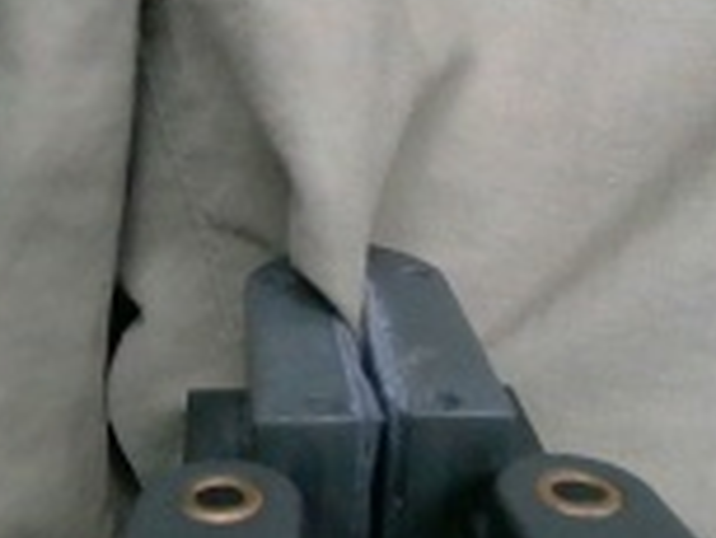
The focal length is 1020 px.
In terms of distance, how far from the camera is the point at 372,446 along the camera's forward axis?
0.277ft

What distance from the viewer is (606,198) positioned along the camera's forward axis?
17.8 cm

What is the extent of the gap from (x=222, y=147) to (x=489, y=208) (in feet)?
0.176

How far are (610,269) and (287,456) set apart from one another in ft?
0.355

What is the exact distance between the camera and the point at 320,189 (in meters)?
0.110

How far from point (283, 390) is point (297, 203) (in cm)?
3.3

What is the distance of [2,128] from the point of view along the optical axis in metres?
0.109

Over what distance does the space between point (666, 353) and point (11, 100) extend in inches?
4.51

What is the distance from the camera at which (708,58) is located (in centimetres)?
18.3

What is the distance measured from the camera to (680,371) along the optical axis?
0.174 m

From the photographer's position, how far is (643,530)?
70 millimetres

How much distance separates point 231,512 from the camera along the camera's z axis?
7.0 cm

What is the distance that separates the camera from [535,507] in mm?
72

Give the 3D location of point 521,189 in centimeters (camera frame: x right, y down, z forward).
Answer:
(2.7, -1.3, 17.4)

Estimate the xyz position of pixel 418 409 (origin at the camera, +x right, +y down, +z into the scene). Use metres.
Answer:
(0.005, 0.011, 0.082)

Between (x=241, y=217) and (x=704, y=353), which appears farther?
(x=704, y=353)

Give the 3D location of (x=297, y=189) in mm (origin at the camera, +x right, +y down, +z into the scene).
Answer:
(-7, -9, 113)

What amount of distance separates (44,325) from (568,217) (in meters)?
0.096
